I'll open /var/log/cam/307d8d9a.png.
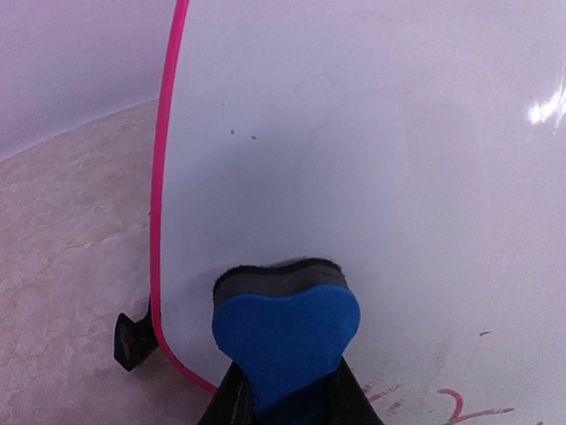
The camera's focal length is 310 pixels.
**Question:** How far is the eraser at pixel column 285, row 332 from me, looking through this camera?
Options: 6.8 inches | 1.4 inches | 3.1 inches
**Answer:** 3.1 inches

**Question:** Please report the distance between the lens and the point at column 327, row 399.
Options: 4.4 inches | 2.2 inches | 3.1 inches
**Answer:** 3.1 inches

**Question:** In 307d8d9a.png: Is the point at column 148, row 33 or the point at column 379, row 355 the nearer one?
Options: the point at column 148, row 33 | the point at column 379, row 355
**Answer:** the point at column 379, row 355

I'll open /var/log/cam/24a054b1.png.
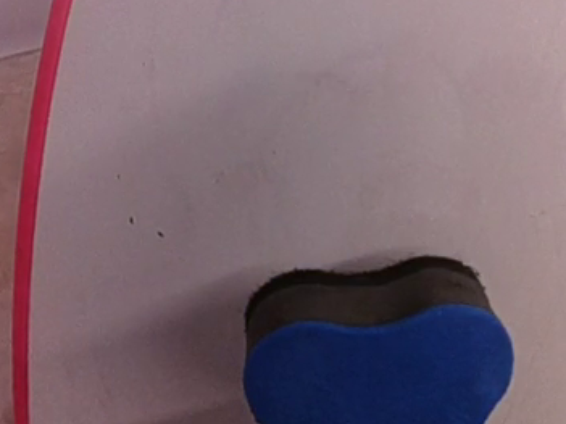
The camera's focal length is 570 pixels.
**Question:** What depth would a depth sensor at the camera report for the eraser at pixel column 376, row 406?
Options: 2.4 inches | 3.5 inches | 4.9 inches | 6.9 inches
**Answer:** 3.5 inches

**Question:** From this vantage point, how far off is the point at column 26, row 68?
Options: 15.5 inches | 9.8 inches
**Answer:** 15.5 inches

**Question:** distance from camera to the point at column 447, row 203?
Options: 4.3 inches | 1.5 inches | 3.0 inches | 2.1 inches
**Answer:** 4.3 inches

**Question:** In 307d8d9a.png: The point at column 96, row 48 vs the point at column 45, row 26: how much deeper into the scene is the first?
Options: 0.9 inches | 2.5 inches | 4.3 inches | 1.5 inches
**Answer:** 2.5 inches

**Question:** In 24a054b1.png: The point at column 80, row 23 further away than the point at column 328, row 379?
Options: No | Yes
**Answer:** Yes

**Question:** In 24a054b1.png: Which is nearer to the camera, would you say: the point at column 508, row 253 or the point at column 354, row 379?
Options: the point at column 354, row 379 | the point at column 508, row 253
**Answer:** the point at column 354, row 379

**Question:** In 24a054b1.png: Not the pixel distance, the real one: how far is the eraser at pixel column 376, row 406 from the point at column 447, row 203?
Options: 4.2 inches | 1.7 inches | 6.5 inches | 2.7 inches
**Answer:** 1.7 inches

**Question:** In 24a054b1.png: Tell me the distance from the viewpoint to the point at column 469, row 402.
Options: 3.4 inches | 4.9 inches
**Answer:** 3.4 inches

